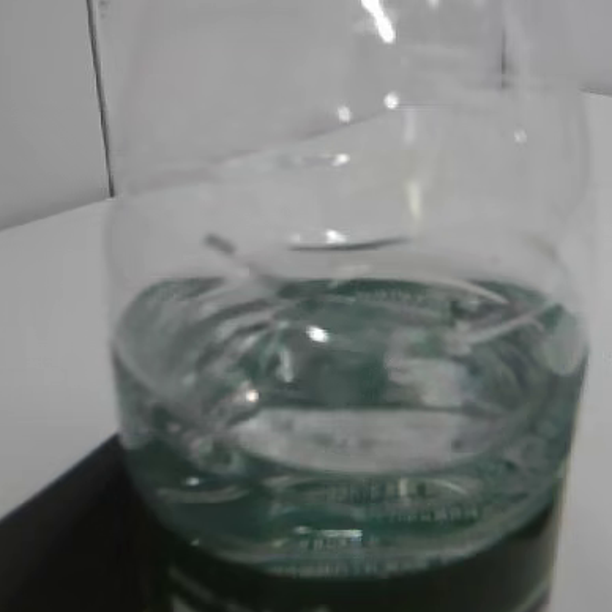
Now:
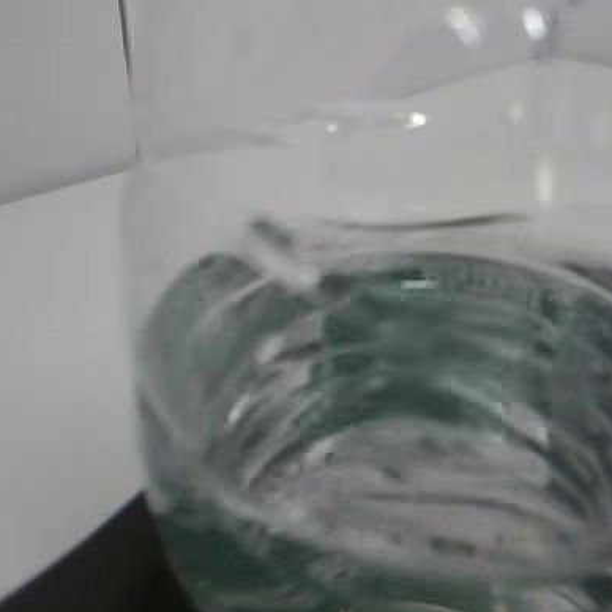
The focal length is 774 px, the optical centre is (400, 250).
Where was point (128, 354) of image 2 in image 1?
[105, 373]
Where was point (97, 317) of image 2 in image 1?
[74, 341]
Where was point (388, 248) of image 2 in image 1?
[347, 267]
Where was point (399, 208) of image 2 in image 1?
[357, 230]
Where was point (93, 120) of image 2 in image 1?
[63, 155]
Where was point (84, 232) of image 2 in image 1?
[58, 262]
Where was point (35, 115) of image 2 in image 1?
[7, 153]
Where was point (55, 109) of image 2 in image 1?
[26, 146]
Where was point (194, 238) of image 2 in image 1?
[164, 264]
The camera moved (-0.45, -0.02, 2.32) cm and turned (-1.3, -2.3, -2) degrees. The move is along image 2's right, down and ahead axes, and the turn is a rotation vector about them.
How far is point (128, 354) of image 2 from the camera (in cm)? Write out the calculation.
In image 1: (105, 373)
Lens distortion: small
Without the rotation = (105, 373) rotated by (1.3, 2.3, 2) degrees = (137, 344)
Parallax in y = 344 - 354 = -10 px
Pixels from centre = 344 - 250 = 94 px
Depth = (focal length · move down - pixels from centre · move ahead) / parallax = (774 · (-0.02) - 94 · 2.32) / (-10) = (-15.48 - 218.08) / (-10) = -233.56 / (-10) = 23.4 cm
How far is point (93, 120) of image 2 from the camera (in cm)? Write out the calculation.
In image 1: (63, 155)
Lens distortion: small
Without the rotation = (63, 155) rotated by (1.3, 2.3, 2) degrees = (102, 128)
Parallax in x = 102 - 93 = 9 px, too small to triangulate
Estimated depth ≈ 35.9 cm
